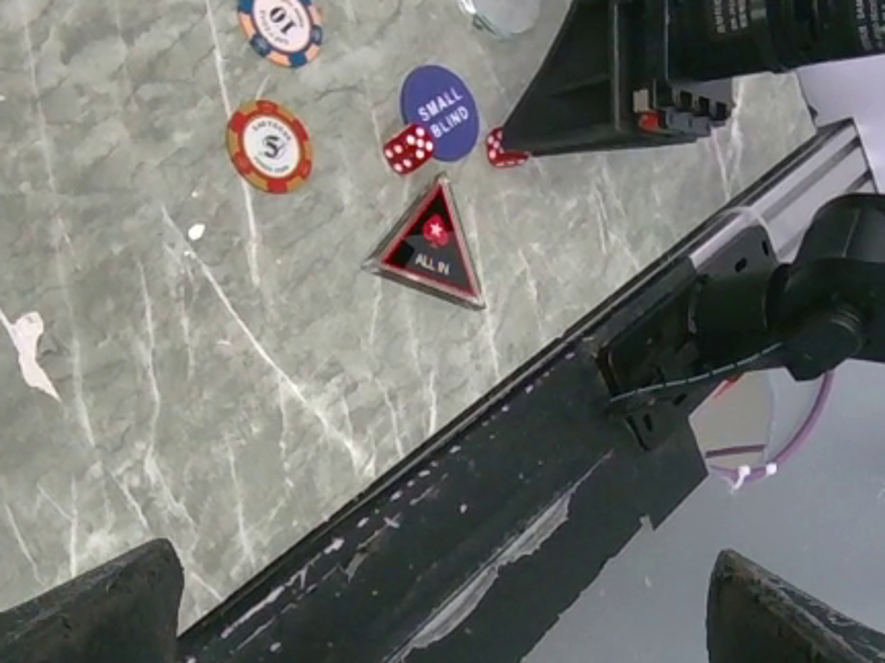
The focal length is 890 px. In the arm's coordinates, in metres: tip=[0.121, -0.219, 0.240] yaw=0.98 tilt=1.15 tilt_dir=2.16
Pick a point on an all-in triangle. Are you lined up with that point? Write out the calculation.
All-in triangle: pixel (418, 258)
Where the gripper would land if lowered straight down: (52, 556)
Error right in the image ≈ 0.153 m
Error up in the image ≈ 0.145 m
Image right, in the arm's axes = (cos(yaw), sin(yaw)) = (cos(0.98), sin(0.98)) = (0.557, 0.830)
Image up, in the arm's axes = (-sin(yaw), cos(yaw)) = (-0.830, 0.557)
Move = error right × image right + error up × image up = 0.153 × (0.557, 0.830) + 0.145 × (-0.830, 0.557) = (-0.035, 0.208) m
New position = tip + move = (0.121, -0.219) + (-0.035, 0.208) = (0.086, -0.011) m
Length of the move = √((-0.035)² + 0.208²) = 0.211 m
Lined up (within 0.02 m)? 0.211 ≥ 0.02, so no
